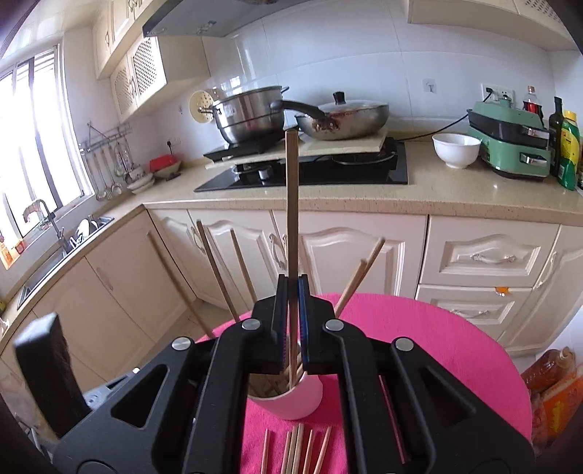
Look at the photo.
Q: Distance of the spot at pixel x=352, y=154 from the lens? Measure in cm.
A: 64.8 centimeters.
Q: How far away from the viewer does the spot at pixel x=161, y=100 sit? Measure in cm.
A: 113.6 centimeters.
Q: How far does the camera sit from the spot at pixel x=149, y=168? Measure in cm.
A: 140.5 centimeters.
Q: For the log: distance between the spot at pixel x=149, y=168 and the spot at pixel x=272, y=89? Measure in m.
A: 1.226 meters.
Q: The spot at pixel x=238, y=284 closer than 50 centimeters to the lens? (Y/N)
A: N.
